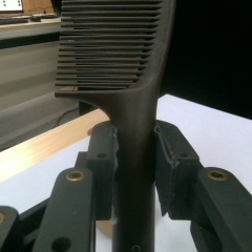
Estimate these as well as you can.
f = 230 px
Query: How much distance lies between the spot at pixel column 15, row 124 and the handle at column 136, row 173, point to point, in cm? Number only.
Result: 184.5
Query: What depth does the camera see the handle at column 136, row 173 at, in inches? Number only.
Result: 3.4
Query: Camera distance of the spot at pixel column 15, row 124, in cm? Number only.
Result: 171.6
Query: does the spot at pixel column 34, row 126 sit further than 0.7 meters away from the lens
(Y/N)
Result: Y
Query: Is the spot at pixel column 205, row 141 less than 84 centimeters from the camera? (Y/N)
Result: Y
